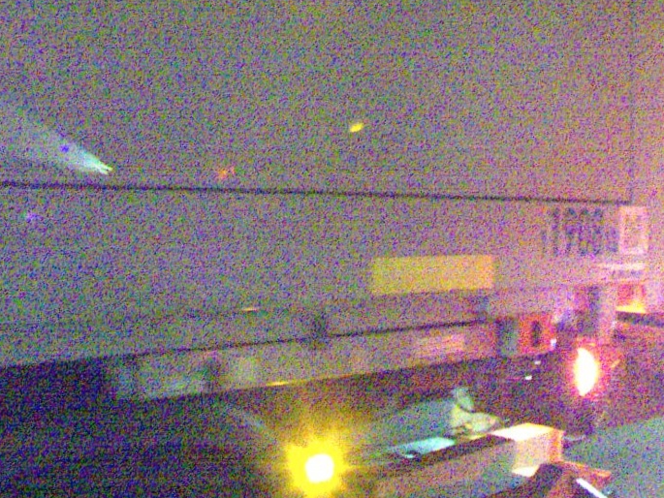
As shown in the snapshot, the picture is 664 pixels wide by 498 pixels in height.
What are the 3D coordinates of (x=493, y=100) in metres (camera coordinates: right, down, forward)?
(0.47, -0.42, 2.79)

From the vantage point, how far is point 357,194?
2425mm

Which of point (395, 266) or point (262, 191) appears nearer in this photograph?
point (262, 191)

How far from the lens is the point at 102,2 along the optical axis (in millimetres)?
1942

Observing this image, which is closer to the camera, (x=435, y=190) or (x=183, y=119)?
(x=183, y=119)

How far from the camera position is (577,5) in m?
3.06

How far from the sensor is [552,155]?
294 centimetres

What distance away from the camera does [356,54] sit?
95.6 inches

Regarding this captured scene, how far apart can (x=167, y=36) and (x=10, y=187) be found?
495 millimetres

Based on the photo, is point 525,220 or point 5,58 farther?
point 525,220

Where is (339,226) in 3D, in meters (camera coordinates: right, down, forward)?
(0.02, -0.06, 2.37)

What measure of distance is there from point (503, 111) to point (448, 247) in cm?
44

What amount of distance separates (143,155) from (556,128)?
1488 millimetres

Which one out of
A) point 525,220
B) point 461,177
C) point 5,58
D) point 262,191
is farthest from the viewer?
point 525,220

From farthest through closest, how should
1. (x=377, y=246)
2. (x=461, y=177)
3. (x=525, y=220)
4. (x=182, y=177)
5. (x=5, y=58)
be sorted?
(x=525, y=220) → (x=461, y=177) → (x=377, y=246) → (x=182, y=177) → (x=5, y=58)

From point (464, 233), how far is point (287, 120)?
0.68 meters

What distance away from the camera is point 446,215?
8.64 ft

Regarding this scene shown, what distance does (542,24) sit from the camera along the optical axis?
2929mm

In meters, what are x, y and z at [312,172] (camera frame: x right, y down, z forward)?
(-0.05, -0.18, 2.29)

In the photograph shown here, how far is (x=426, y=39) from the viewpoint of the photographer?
2.58 m

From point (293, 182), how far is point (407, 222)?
15.7 inches

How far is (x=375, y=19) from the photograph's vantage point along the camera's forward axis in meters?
2.45

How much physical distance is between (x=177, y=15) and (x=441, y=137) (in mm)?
877
